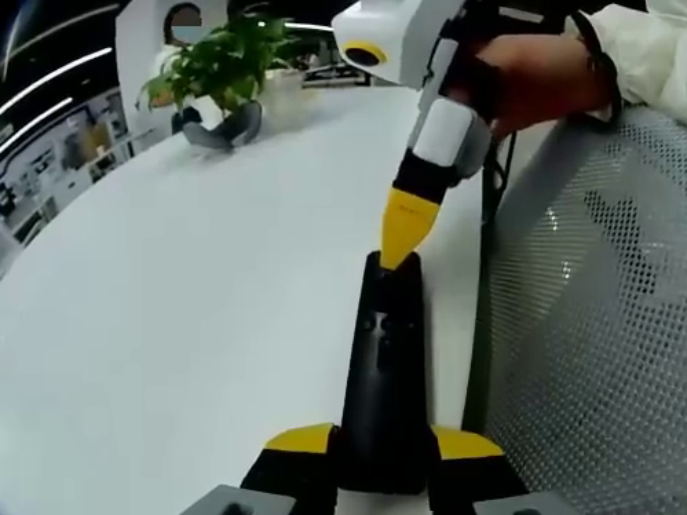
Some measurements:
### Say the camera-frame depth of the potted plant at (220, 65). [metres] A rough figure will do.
0.48m or so.

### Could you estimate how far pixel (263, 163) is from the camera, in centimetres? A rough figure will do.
It's roughly 43cm from the lens.

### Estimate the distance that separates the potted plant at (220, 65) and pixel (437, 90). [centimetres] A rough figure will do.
roughly 58cm

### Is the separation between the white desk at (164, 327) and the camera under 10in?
yes

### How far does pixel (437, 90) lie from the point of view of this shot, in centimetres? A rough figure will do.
Around 12cm.

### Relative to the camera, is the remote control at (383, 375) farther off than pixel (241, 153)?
no

